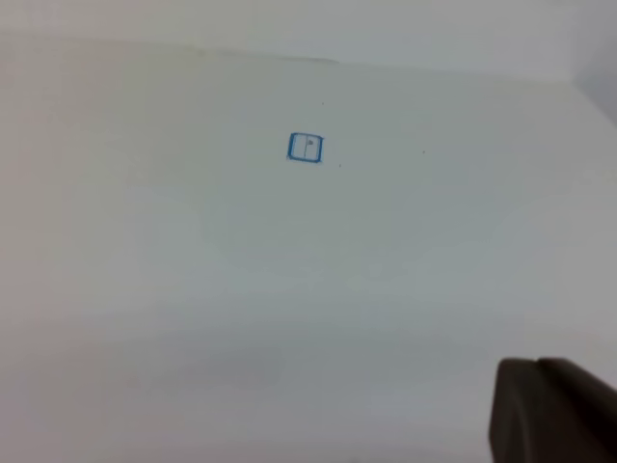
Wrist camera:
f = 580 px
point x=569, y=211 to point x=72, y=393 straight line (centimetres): 38.7
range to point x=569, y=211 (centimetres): 46.9
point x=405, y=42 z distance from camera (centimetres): 59.4
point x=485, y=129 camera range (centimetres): 54.3
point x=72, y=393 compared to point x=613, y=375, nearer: point x=72, y=393
